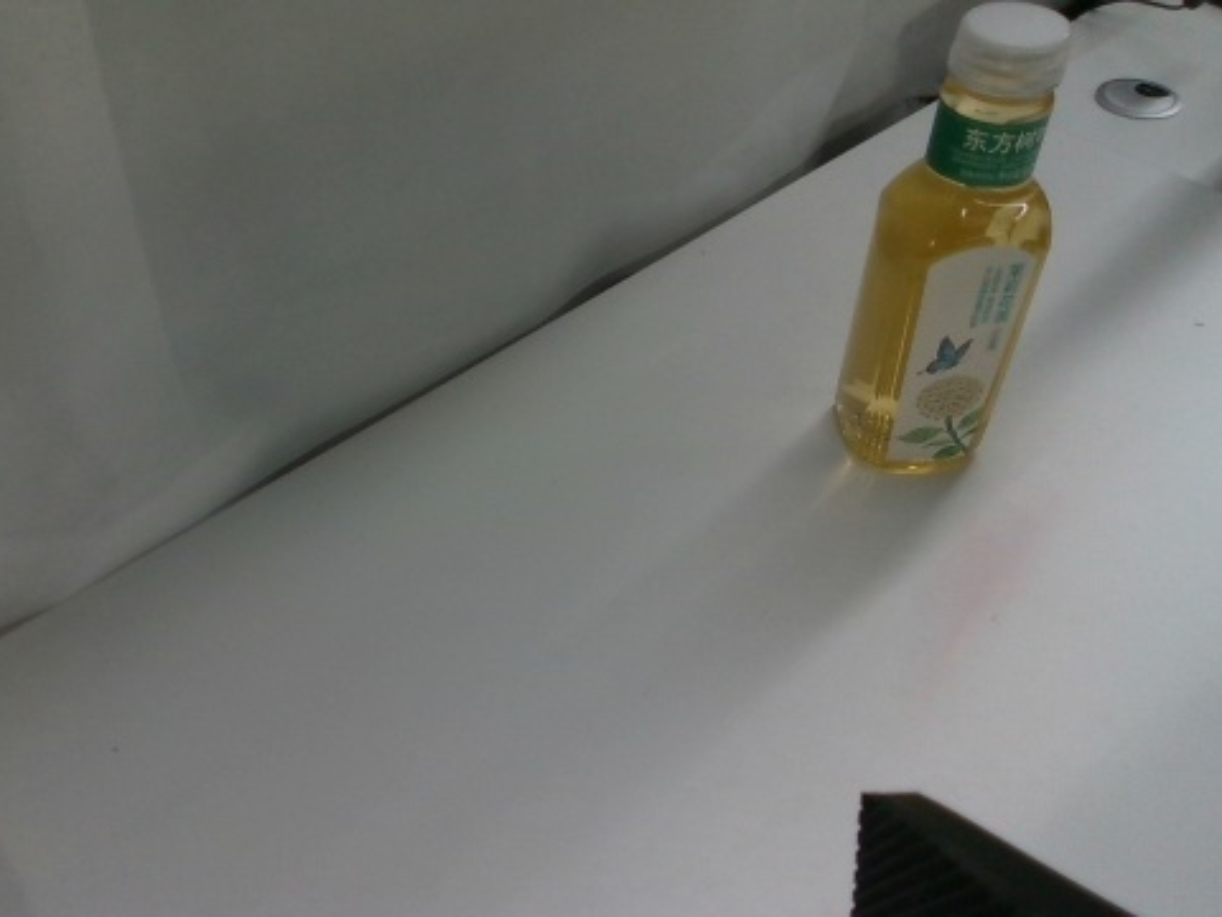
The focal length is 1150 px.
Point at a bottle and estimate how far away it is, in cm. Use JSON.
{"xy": [948, 281], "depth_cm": 45.1}
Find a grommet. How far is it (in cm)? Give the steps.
Location: (1136, 95)
Edges: (1095, 98), (1179, 98)
Span in the image = 1179 − 1095 = 84 px
True span ≈ 5.0 cm
Depth = focal length × true span ÷ span in the image = 1150 × 5.0 ÷ 84 = 68.5 cm
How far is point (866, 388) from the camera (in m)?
0.50
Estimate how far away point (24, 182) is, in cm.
37.1
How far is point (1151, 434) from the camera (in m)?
0.49
